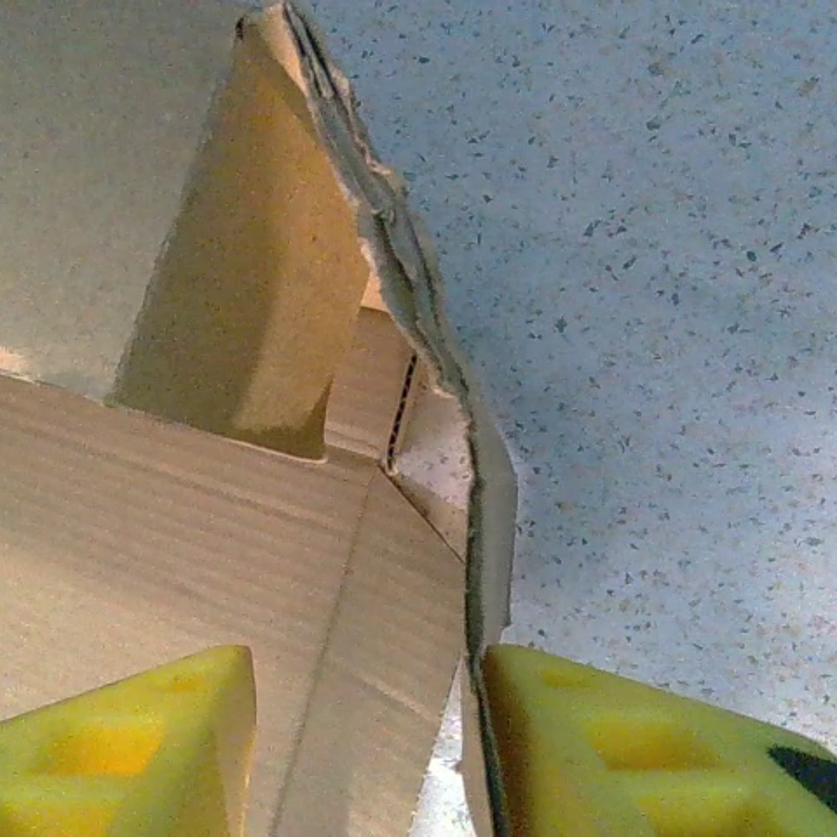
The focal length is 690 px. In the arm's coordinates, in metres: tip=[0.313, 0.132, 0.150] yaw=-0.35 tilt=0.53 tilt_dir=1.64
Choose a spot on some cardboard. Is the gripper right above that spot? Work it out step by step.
Cardboard: at (84, 208)
Spot straight below the gripper: (462, 536)
Gap right in the image ≈ -0.030 m
Gap up in the image ≈ 0.061 m
Image right, in the arm's axes = (cos(yaw), sin(yaw)) = (cos(-0.35), sin(-0.35)) = (0.939, -0.343)
Image up, in the arm's axes = (-sin(yaw), cos(yaw)) = (0.343, 0.939)
Move = gap right × image right + gap up × image up = -0.030 × (0.939, -0.343) + 0.061 × (0.343, 0.939) = (-0.007, 0.068) m
New position = tip + move = (0.313, 0.132) + (-0.007, 0.068) = (0.306, 0.200) m
Distance to move = √((-0.007)² + 0.068²) = 0.068 m
Lined up (within 0.02 m)? 0.068 ≥ 0.02, so no
